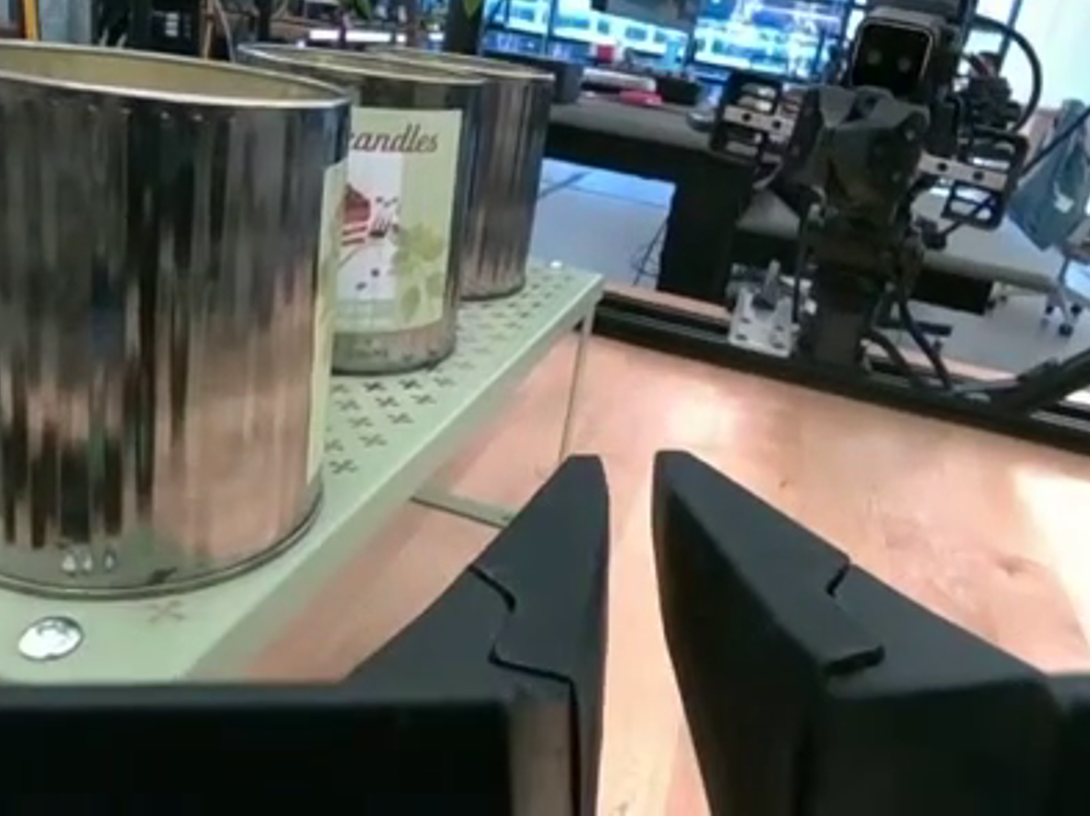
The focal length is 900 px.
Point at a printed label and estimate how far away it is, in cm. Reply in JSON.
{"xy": [399, 197], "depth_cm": 25.5}
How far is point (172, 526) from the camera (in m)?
0.160
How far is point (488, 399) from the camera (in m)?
0.283
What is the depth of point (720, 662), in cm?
8.0
